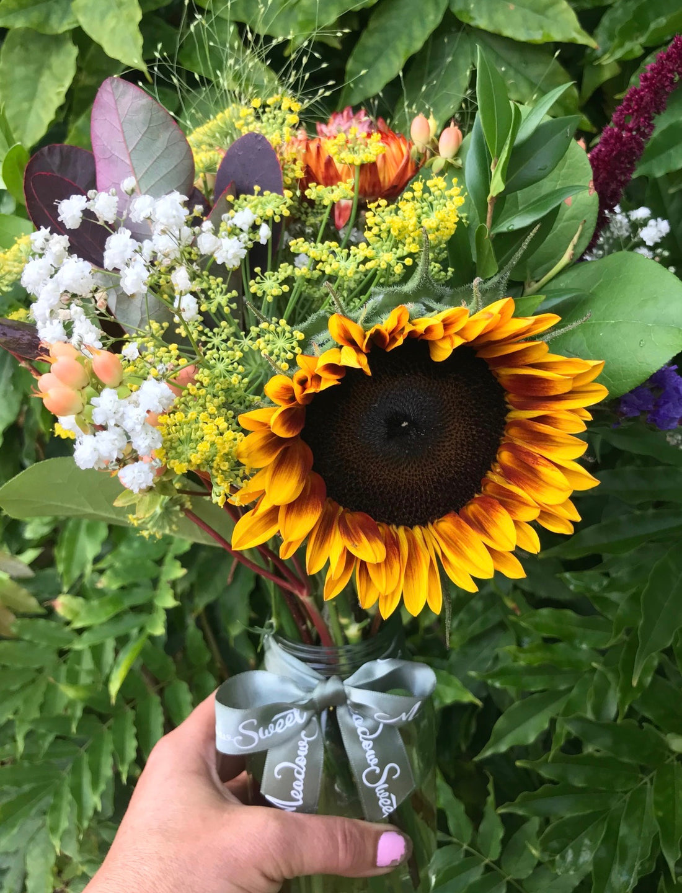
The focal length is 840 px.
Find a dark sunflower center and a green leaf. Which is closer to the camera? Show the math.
Dark sunflower center: at (408, 434), depth ≈ 34.9 cm
Green leaf: at (586, 771), depth ≈ 46.4 cm
Comparison: 34.9 < 46.4
Closer: dark sunflower center
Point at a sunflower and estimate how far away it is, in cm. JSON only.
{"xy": [420, 451], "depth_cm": 35.4}
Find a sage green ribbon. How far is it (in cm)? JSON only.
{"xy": [299, 732], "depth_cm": 41.8}
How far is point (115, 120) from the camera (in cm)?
34.5
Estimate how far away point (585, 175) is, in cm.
35.4
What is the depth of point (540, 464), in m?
0.339
